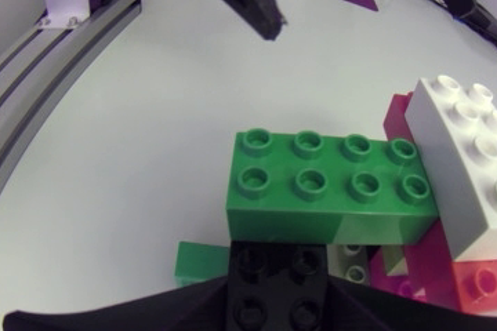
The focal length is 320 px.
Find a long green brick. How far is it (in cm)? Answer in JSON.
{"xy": [327, 185], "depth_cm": 9.4}
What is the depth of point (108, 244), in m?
0.17
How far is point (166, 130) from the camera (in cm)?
22.0
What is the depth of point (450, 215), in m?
0.08
